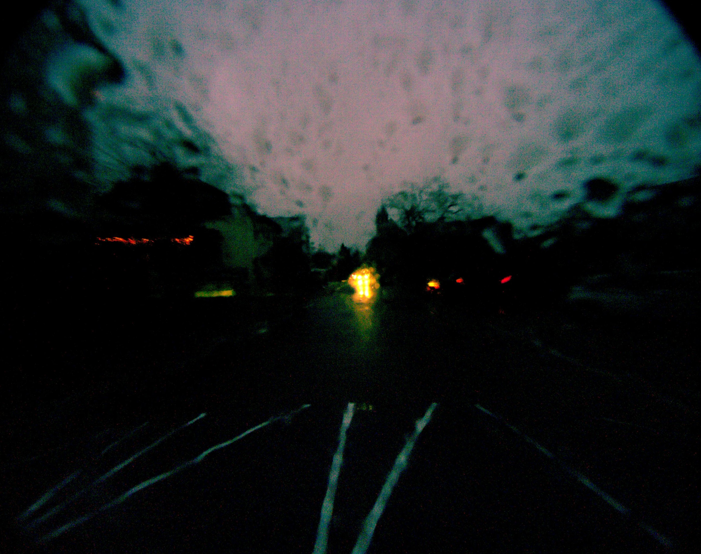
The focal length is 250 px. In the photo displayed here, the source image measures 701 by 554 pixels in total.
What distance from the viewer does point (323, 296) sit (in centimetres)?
1906

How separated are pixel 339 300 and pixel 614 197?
108ft

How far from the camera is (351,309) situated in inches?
470

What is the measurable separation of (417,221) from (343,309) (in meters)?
20.3

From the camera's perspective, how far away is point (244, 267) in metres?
18.9

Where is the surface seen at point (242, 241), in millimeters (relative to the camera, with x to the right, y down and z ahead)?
(-8314, -2932, 18718)

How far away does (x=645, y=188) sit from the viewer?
959 inches

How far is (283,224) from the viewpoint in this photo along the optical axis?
3775 cm

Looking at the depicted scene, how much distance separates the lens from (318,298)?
1743 cm

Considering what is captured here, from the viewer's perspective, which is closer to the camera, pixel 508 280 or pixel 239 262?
pixel 508 280

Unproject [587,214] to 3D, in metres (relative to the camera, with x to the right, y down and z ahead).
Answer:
(27.12, -7.52, 28.39)

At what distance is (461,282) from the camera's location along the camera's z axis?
14.1m

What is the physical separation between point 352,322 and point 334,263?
5266 cm

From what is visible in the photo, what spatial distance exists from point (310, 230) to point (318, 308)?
16.3 meters

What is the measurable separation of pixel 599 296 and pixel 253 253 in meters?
20.1

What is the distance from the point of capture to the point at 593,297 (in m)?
7.36

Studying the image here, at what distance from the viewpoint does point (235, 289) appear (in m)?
15.8

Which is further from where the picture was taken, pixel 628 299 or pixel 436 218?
pixel 436 218

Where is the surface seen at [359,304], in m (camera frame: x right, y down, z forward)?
(0.44, 1.36, 13.77)

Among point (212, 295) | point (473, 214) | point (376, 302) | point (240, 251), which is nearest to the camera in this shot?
point (376, 302)

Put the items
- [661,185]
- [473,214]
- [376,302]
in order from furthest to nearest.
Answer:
[661,185] > [473,214] > [376,302]

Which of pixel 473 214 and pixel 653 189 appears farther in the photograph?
pixel 653 189

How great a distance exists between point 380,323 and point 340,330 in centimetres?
152
